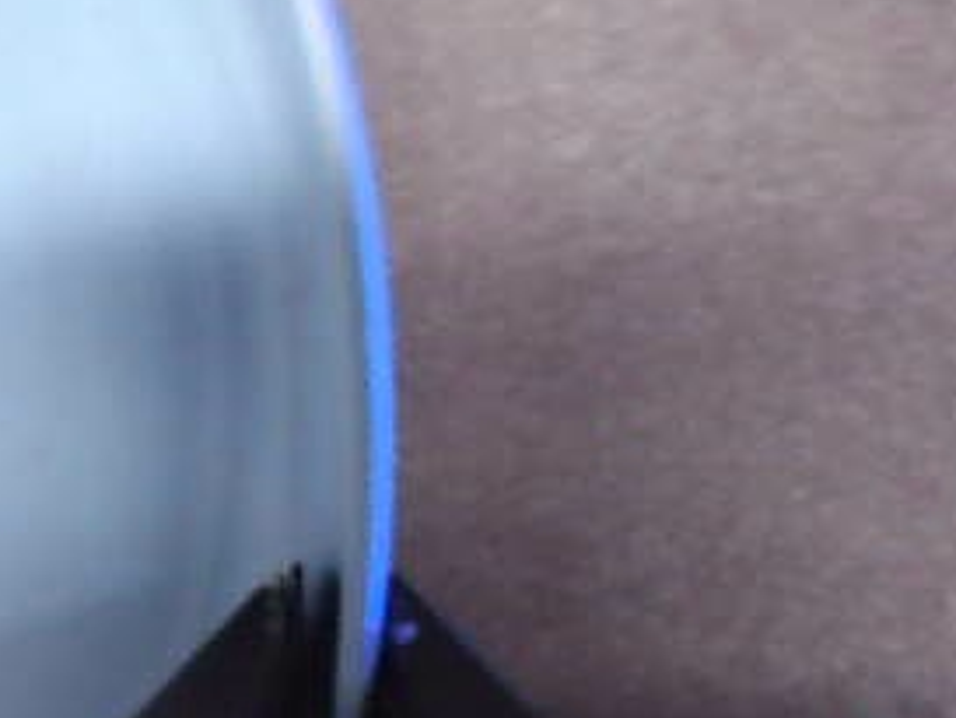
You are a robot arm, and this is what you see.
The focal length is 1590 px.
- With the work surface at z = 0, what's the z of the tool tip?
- Around 108 millimeters.
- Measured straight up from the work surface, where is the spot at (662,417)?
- Around 0 millimeters.
